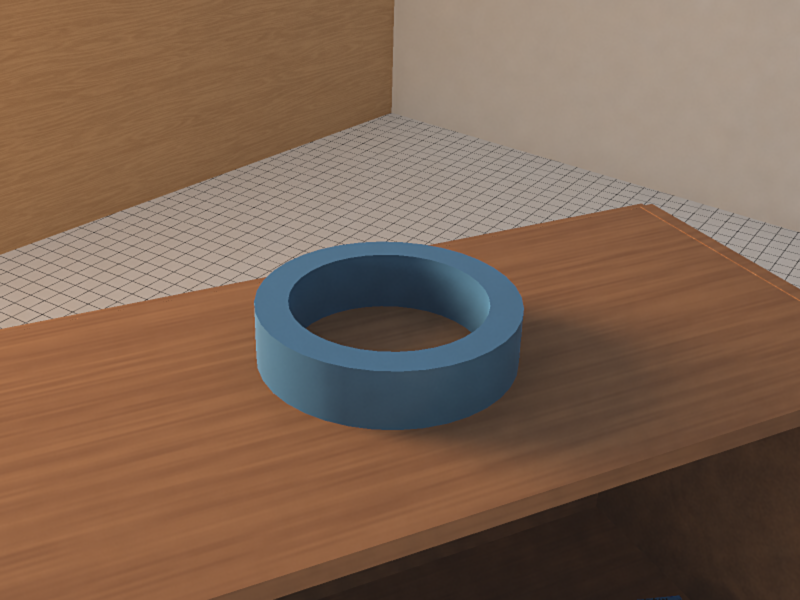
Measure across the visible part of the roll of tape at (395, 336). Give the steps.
Actual span ≈ 9.5 cm
Opposite edges: (256, 336), (520, 336)
Span in pixels = 520 − 256 = 264 px
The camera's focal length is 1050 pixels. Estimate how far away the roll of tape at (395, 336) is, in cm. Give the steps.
Depth = focal length × actual span ÷ span in pixels = 1050 × 9.5 ÷ 264 = 37.8 cm
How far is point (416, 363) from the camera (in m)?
0.36
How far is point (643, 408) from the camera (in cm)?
38.0
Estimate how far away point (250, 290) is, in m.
0.45
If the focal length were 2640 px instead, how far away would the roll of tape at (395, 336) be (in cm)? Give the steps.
Depth = focal length × actual span ÷ span in pixels = 2640 × 9.5 ÷ 264 = 95.0 cm
